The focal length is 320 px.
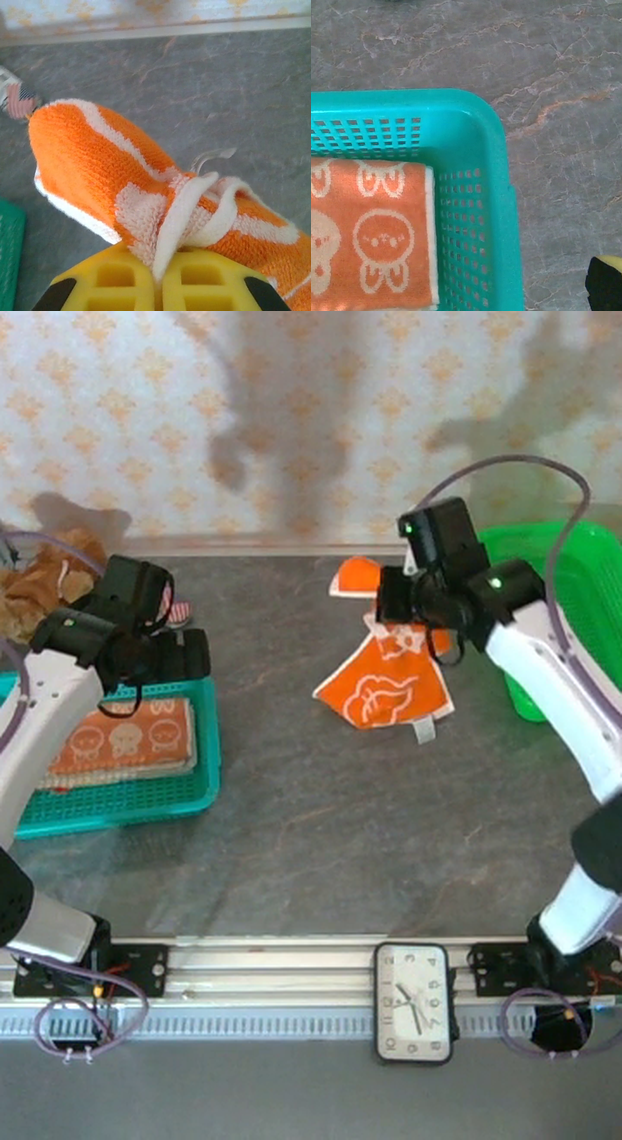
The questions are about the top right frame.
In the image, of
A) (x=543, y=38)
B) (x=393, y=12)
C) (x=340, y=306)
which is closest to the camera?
(x=340, y=306)

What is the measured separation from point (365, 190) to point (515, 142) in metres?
0.150

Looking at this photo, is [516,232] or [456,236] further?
[456,236]

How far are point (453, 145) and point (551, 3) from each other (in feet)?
0.652

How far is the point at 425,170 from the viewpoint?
0.251m

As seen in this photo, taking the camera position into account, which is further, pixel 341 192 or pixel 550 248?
pixel 550 248

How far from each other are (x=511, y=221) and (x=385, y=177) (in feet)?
0.345

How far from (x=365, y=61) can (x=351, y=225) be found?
0.156 m

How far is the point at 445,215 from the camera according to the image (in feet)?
0.887

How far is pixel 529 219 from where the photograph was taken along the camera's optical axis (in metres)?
0.307

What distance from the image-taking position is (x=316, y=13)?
29.0cm

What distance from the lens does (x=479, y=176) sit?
0.210m

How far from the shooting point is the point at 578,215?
1.038 ft

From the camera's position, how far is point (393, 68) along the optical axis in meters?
0.298

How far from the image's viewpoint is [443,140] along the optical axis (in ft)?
0.792

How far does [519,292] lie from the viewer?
0.192 metres

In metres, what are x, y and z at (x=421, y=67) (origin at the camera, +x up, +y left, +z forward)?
(0.085, 0.044, 0.303)

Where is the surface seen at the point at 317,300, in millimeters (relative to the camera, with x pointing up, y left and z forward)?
(-108, 110, 221)

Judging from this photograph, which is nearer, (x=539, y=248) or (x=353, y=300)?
(x=353, y=300)

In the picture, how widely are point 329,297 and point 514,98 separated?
0.239 meters

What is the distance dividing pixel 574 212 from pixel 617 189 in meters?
0.050

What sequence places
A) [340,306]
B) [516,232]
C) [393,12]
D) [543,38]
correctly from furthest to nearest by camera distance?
[543,38] > [393,12] > [340,306] > [516,232]

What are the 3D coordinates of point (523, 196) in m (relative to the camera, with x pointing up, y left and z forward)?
(-0.038, -0.053, 0.308)
